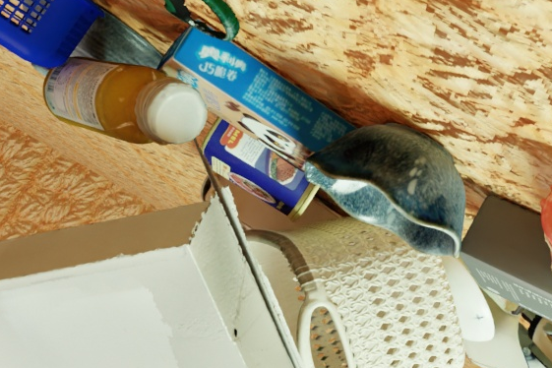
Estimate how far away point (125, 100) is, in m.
0.590
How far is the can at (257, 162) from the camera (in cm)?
73.0
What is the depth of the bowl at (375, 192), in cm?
55.3
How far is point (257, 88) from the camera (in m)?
0.599
